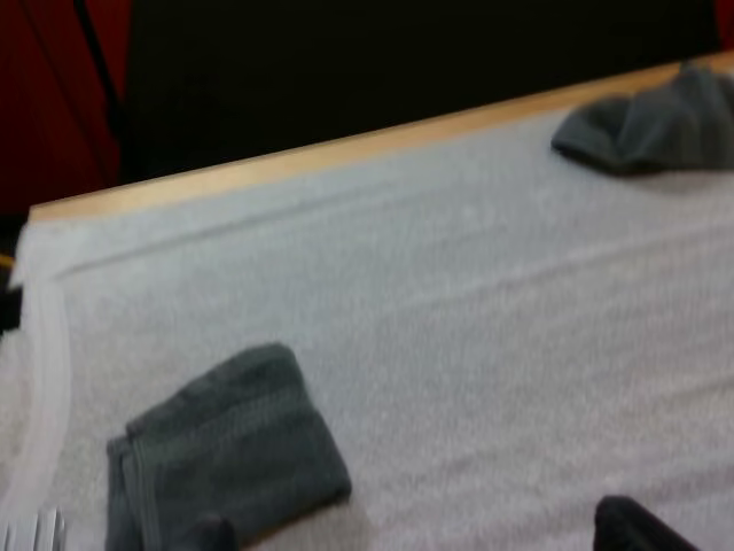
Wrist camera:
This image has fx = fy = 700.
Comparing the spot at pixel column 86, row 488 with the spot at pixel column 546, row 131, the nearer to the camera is the spot at pixel column 86, row 488.
